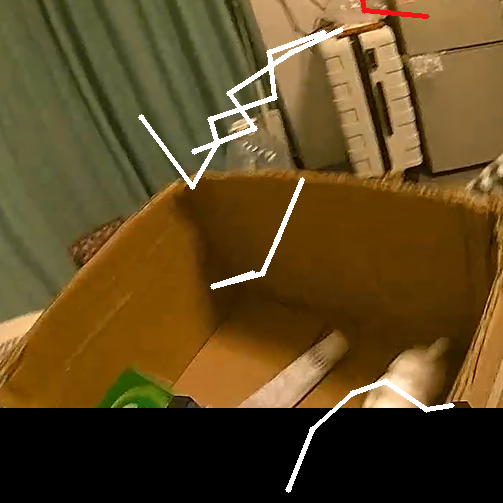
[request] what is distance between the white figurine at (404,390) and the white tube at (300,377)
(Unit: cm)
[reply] 9.9 cm
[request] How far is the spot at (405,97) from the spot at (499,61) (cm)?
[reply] 41.4 cm
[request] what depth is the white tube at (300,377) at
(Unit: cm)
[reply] 31.5 cm
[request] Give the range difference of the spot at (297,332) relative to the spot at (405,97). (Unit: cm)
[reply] -116.1 cm
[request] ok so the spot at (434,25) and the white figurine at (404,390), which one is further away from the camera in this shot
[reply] the spot at (434,25)
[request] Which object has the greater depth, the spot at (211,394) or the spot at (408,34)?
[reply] the spot at (408,34)
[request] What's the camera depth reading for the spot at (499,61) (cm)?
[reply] 143.8 cm
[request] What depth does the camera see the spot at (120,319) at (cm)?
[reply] 33.3 cm
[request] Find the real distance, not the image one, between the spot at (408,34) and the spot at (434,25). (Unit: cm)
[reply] 11.0 cm
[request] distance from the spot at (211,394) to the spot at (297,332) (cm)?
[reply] 9.4 cm
